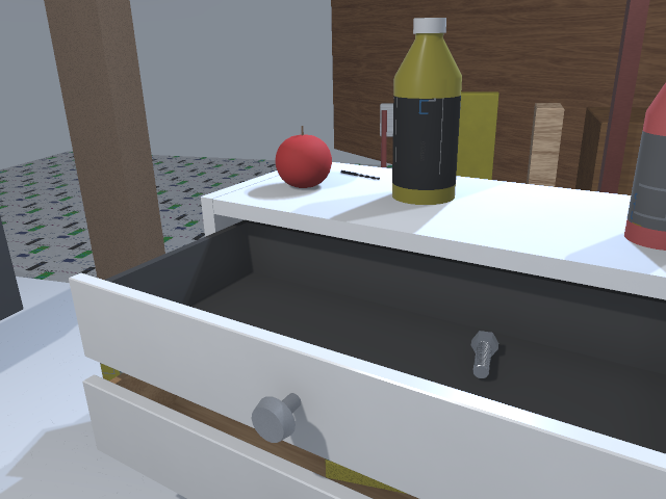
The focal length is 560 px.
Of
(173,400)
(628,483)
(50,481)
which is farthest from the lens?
(50,481)

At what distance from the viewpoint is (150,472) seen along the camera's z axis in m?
0.464

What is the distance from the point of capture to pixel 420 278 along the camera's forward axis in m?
0.516

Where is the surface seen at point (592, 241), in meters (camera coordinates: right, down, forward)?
(0.207, -0.006, 0.445)

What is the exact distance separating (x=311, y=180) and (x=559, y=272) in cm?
27.7

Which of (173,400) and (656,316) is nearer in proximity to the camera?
(656,316)

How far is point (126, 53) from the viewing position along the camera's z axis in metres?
1.993

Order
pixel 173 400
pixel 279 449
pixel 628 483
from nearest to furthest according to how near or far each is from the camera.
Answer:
pixel 628 483 → pixel 279 449 → pixel 173 400

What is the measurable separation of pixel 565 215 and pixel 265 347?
313mm

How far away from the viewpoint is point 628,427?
373mm

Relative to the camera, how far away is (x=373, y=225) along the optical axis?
495mm

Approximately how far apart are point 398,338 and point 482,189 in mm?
205

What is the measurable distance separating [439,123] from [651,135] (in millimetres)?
177

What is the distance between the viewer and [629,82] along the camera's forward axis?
5.622 feet

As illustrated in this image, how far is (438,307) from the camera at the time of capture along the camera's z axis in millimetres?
516

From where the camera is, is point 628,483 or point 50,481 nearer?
point 628,483

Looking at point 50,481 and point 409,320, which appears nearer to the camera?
point 409,320

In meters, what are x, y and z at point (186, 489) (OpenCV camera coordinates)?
(-0.116, 0.190, 0.442)

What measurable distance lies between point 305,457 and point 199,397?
0.430 feet

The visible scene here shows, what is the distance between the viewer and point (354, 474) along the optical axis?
45.0 cm

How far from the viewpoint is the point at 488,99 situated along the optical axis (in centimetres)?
178.5

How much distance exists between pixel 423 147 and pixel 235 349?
27.3 centimetres

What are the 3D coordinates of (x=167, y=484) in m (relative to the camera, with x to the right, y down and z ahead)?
(-0.136, 0.193, 0.456)
